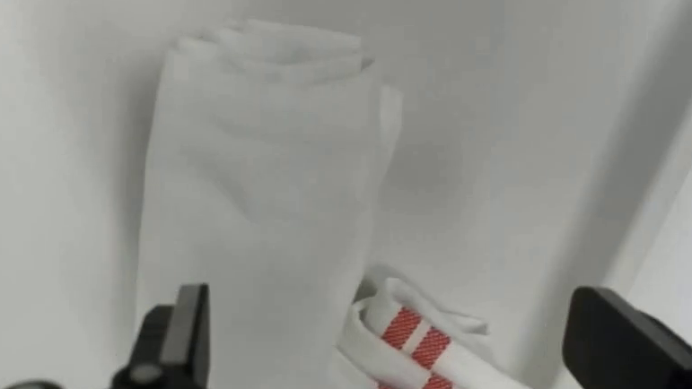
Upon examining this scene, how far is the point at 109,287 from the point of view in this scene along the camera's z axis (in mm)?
311

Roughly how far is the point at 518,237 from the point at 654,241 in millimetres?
74

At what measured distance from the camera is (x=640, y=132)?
1.079 ft

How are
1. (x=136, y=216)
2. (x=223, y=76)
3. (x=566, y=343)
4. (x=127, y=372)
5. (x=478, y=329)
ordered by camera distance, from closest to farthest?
(x=127, y=372)
(x=566, y=343)
(x=223, y=76)
(x=136, y=216)
(x=478, y=329)

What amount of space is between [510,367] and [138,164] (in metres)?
0.22

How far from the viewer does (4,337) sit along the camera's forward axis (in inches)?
12.30

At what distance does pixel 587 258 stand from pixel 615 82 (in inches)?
3.37

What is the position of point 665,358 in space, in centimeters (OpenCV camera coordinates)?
(6.1, 3.2, 13.5)

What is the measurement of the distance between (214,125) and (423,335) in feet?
0.49

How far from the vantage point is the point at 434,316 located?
0.34 m

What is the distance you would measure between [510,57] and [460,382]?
0.16 metres

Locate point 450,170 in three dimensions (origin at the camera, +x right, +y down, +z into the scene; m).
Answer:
(0.047, -0.011, 0.314)

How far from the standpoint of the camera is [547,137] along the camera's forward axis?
12.38 inches

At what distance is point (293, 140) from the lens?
0.851ft

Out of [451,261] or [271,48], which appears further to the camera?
[451,261]

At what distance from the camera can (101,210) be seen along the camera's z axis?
0.30m

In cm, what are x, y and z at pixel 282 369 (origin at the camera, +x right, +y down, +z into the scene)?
(-2.9, 7.9, 29.3)

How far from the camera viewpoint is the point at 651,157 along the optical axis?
0.33 metres

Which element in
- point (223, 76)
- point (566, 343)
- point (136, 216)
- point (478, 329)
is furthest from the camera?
point (478, 329)

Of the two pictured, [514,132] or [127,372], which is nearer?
[127,372]

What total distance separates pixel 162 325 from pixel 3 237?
8.03 inches

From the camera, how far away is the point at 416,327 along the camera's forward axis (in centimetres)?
32.8
